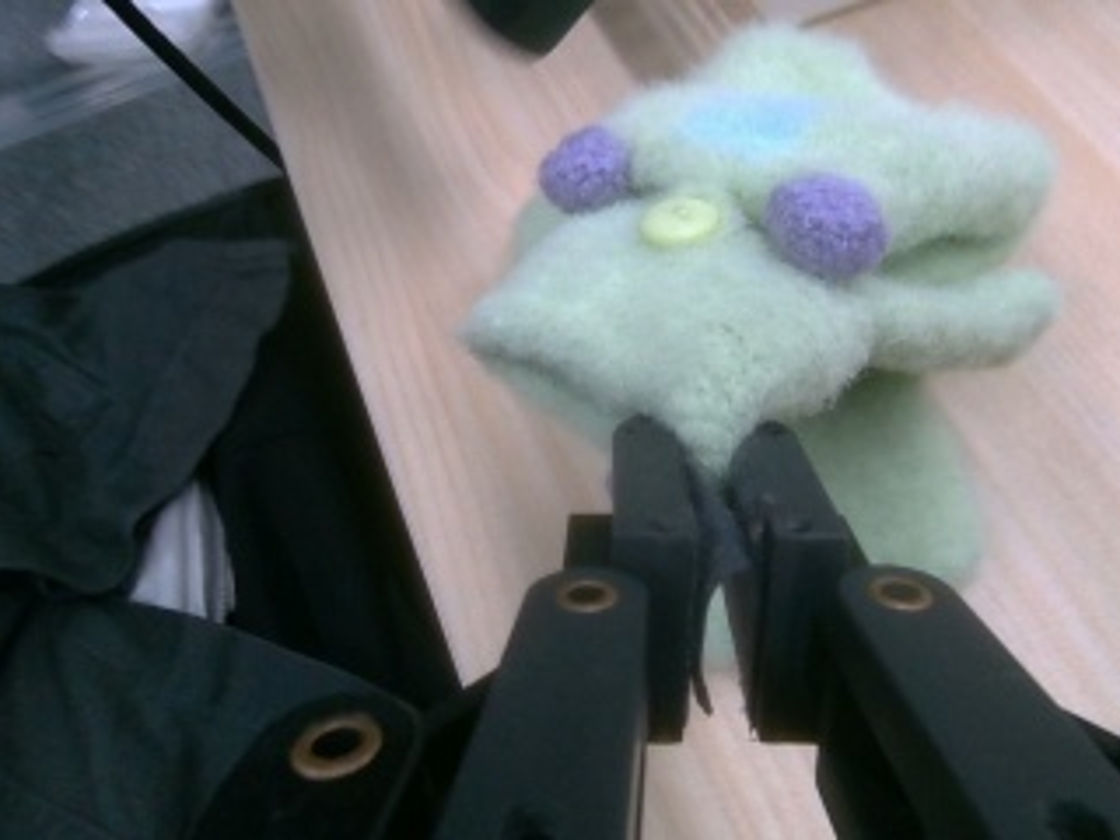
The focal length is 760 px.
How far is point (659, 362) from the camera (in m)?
0.09
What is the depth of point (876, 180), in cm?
9.4
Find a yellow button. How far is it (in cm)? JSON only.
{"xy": [680, 218], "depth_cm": 9.4}
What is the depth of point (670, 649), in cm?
7.3
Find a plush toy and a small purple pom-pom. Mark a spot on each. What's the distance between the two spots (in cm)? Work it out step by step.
Plush toy: pixel (771, 222), depth ≈ 9.1 cm
Small purple pom-pom: pixel (824, 218), depth ≈ 8.7 cm
Offset across the image ≈ 0.5 cm
Depth offset = 9.1 - 8.7 = 0.4 cm
Distance = √(offset across the image² + depth offset²) = √(0.5² + 0.4²) = 0.6 cm
